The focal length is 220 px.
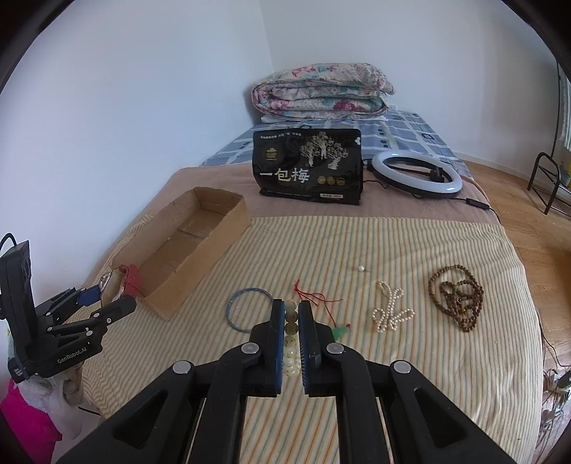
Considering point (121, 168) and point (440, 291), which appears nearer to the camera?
point (440, 291)

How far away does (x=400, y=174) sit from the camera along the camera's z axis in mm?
422

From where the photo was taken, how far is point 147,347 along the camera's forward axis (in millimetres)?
267

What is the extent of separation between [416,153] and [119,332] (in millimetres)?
868

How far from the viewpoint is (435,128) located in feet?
3.815

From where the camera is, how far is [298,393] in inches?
8.22

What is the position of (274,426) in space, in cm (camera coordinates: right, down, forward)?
(-1.4, 19.6, 18.2)

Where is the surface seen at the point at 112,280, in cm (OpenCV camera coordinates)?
(-20.7, 3.8, 19.9)

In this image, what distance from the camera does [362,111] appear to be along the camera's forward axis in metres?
0.932

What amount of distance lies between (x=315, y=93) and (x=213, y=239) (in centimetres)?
101.4

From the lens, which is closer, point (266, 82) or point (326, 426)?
point (326, 426)

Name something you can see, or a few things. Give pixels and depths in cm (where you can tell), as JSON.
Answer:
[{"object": "green pendant", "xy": [339, 332], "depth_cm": 25.0}, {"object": "black snack bag", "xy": [308, 166], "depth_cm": 42.8}, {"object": "folded quilt", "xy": [321, 91], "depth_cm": 90.9}, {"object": "brown bead necklace", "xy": [459, 296]}, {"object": "loose pearl", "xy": [362, 267], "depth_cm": 31.0}, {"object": "pale bead bracelet", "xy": [289, 338]}]

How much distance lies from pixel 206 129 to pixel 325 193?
68.7 centimetres

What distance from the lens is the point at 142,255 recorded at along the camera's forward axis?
0.385m

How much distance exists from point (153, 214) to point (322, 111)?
95.4 cm

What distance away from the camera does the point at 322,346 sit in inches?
2.97

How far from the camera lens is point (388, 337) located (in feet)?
0.772

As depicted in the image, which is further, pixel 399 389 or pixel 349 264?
pixel 349 264
